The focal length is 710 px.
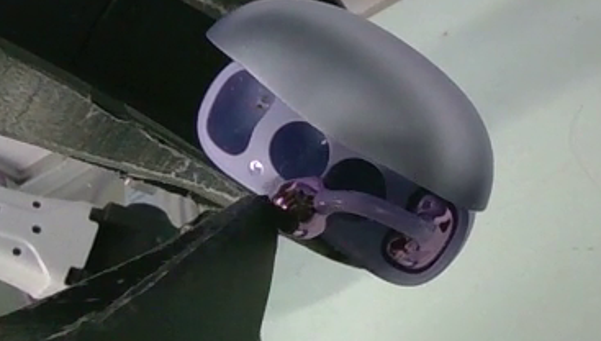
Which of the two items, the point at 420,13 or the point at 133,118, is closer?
the point at 133,118

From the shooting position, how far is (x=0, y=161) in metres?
0.887

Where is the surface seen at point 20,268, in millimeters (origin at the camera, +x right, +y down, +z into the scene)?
(-180, 63, 524)

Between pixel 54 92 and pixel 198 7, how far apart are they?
0.036 meters

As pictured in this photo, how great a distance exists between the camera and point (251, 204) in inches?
5.54

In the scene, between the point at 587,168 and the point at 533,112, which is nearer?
the point at 587,168

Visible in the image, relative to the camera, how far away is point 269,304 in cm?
63.0

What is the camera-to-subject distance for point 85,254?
539mm

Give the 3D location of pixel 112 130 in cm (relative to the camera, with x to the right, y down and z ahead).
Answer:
(-4.1, -0.9, 17.2)

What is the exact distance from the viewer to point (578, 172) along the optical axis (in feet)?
1.708

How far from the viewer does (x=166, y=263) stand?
10.9cm

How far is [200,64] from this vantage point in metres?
0.169

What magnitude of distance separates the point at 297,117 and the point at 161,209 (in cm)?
53.3

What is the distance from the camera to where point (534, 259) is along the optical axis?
0.508 meters

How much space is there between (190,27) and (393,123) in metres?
0.061

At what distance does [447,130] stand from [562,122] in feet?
1.513

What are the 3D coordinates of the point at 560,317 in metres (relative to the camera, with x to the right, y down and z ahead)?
(0.183, 0.104, 0.477)

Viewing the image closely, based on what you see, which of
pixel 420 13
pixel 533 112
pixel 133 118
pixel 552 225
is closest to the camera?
pixel 133 118

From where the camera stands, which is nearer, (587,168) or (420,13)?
(587,168)

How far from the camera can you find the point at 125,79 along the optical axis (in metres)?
0.173

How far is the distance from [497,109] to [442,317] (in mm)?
187

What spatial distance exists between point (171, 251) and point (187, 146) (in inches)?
2.15

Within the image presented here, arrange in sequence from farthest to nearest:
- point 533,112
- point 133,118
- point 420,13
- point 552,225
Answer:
1. point 420,13
2. point 533,112
3. point 552,225
4. point 133,118
